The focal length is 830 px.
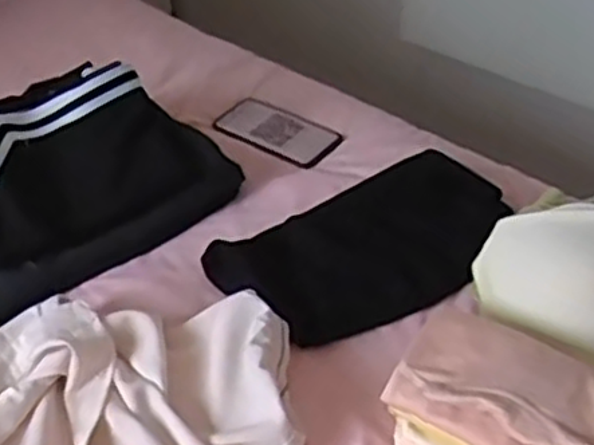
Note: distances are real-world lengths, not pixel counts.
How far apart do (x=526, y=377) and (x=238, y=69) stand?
68.3cm

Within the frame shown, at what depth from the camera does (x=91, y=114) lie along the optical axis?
89.6cm

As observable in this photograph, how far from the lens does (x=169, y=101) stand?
111.4 centimetres

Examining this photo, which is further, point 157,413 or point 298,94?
point 298,94

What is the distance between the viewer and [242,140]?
1.058 m

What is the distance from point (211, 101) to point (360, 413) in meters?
0.541

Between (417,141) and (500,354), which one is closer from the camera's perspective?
(500,354)

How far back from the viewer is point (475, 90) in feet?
5.130

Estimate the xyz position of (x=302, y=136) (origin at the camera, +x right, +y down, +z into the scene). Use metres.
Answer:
(0.007, -0.110, 1.057)

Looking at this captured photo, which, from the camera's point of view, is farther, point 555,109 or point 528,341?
point 555,109

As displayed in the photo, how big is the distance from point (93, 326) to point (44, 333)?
4.2 centimetres

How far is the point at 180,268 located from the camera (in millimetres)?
852

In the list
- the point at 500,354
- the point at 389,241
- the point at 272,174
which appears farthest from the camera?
the point at 272,174

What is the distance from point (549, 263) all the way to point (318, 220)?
24.0 cm

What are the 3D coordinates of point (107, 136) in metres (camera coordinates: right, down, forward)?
(-0.205, -0.094, 0.898)

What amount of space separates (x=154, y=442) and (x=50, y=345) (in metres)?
0.134

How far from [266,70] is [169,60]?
14.1cm

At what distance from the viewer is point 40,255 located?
83.2 centimetres

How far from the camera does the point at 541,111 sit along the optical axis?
1477 mm

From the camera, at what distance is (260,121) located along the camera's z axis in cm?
107.9

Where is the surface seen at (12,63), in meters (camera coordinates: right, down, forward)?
(-0.426, -0.238, 1.234)

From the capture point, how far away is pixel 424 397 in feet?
2.190

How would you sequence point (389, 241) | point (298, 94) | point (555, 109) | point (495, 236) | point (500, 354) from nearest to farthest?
point (500, 354) < point (495, 236) < point (389, 241) < point (298, 94) < point (555, 109)
